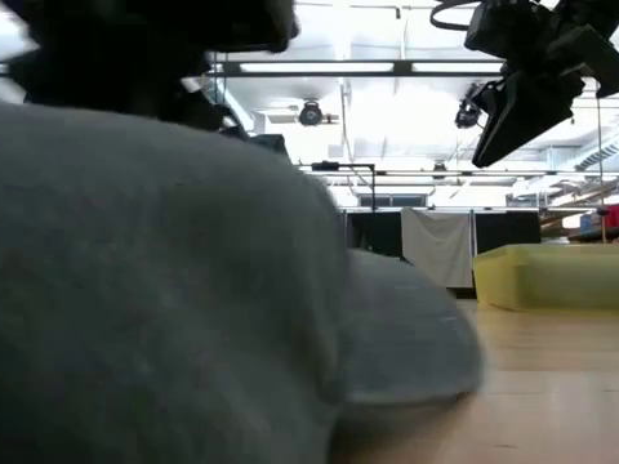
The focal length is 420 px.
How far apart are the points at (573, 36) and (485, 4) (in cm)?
9.8
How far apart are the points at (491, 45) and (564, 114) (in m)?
0.09
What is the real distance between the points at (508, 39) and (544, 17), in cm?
3.4
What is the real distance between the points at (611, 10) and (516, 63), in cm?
8.2
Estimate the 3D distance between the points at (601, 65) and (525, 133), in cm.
8.2
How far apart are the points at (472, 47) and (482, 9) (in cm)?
4.1
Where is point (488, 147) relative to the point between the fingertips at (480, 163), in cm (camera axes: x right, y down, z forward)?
0.2, -1.1, -1.5
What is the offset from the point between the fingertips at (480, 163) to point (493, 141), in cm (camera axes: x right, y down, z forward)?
0.6, -1.6, -1.7
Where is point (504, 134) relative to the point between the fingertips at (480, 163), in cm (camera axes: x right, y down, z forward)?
1.5, -2.1, -2.0
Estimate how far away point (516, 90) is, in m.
0.35
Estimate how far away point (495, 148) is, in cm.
37.1
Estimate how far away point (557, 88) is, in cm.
34.2
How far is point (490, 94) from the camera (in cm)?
40.0
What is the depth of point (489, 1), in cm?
35.4
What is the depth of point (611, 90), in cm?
30.0
